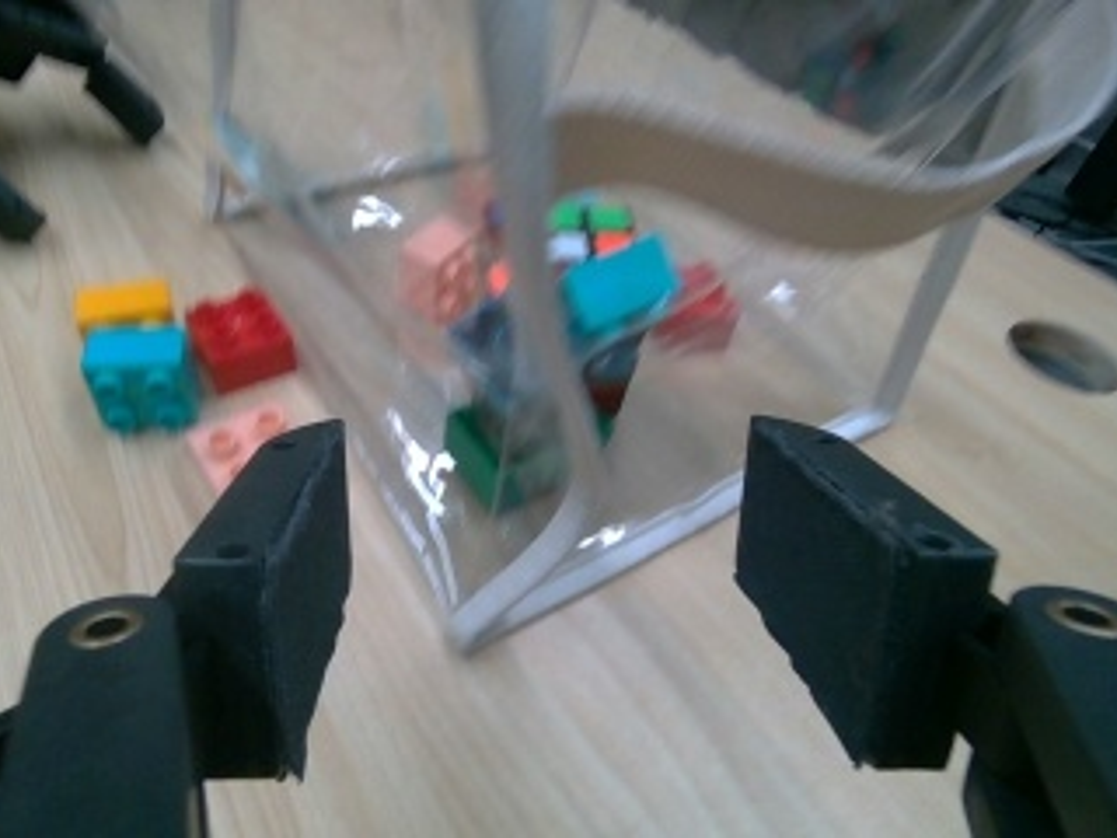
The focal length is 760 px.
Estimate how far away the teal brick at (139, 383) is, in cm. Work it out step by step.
True span ≈ 3.4 cm
Endpoints: (139, 329), (139, 427)
Span in the image = 427 - 329 = 98 px
Distance from the camera = focal length · true span / span in the image = 760 · 3.4 / 98 = 26.4 cm
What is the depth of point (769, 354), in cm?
32.7
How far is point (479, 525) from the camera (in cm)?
25.3
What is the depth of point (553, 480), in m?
0.258
